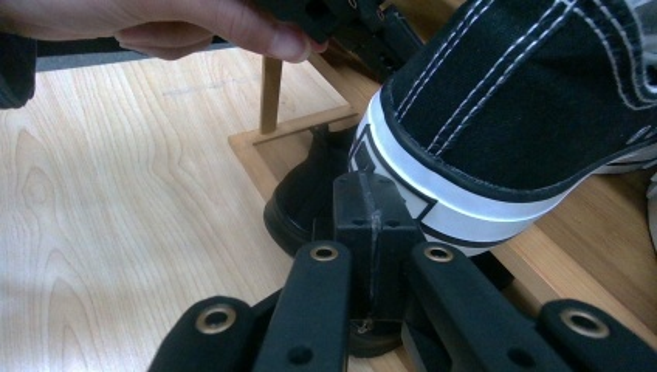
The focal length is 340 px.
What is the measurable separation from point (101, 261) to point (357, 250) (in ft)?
0.918

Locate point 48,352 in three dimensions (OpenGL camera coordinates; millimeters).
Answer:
(-194, -116, -232)

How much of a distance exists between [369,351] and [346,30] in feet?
0.727

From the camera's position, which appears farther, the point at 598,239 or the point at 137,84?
the point at 137,84

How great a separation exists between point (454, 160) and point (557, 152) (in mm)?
31

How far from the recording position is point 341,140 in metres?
0.240

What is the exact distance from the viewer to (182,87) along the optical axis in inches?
16.91

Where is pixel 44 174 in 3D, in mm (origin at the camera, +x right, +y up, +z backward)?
(-267, 10, -315)

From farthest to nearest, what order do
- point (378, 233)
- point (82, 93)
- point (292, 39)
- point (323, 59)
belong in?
point (82, 93)
point (323, 59)
point (292, 39)
point (378, 233)

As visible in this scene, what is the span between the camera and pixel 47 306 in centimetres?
24.9

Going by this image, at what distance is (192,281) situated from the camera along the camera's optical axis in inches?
11.09

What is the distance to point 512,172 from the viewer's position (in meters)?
0.113

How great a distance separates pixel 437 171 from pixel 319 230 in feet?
0.159

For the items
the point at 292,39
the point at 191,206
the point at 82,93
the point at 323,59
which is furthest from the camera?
the point at 82,93

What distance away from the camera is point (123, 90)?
15.97 inches

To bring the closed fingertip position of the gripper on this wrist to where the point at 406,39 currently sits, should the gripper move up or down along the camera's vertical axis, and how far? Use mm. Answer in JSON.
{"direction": "up", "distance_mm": 76}

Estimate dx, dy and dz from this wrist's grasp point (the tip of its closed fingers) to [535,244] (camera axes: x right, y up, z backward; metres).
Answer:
(0.072, -0.016, -0.018)

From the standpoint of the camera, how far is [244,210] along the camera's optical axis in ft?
1.098

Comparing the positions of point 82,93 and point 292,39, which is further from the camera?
point 82,93

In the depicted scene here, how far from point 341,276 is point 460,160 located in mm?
72

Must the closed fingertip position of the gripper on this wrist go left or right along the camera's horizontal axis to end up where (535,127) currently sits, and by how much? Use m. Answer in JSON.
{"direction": "right", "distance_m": 0.056}

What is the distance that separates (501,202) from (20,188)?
38.4 centimetres

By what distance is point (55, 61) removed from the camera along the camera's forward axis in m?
0.419

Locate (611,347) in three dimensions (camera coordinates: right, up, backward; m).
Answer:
(0.043, -0.024, -0.050)

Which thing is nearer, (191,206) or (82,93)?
(191,206)

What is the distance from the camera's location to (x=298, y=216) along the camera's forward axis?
269 millimetres

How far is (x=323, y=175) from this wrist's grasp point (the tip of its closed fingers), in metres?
0.132
